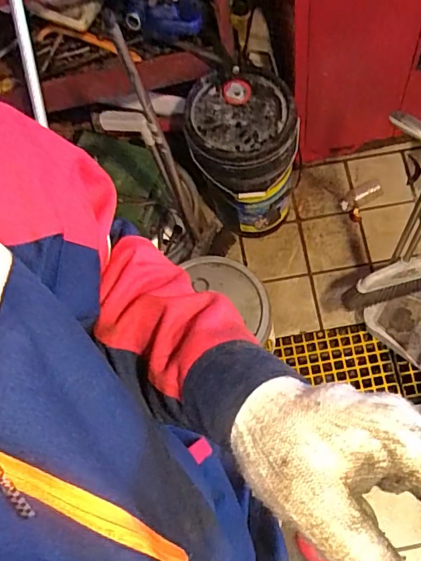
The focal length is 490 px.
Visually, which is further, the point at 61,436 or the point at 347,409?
the point at 347,409

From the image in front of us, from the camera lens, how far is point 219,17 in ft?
4.695

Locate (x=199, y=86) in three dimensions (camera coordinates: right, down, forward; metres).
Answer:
(-0.013, -0.530, 1.574)

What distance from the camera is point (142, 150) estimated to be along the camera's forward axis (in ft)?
5.307

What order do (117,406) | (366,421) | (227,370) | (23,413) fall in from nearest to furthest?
1. (23,413)
2. (366,421)
3. (117,406)
4. (227,370)

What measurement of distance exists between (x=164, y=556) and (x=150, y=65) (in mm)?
1630

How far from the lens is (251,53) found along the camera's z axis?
174.4 cm

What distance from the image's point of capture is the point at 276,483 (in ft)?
0.773

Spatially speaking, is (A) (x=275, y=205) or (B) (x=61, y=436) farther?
(A) (x=275, y=205)

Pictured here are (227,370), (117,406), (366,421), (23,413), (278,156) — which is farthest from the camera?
(278,156)

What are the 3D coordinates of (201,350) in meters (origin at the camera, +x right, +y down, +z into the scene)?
(-0.005, 0.047, 0.314)

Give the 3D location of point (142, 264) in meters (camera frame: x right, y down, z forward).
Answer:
(-0.049, -0.008, 0.401)

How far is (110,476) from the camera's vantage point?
0.775ft

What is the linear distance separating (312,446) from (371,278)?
1128 mm

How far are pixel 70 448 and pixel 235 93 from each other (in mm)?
1445

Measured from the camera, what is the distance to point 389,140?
1.844m

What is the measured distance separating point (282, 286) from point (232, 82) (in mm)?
625

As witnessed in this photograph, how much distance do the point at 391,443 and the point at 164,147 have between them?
993mm

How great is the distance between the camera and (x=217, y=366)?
0.300 meters

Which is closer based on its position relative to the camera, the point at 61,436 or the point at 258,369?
the point at 61,436

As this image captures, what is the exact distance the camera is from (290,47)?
6.239 ft

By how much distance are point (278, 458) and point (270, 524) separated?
1.067 ft

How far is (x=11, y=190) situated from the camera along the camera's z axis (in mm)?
288
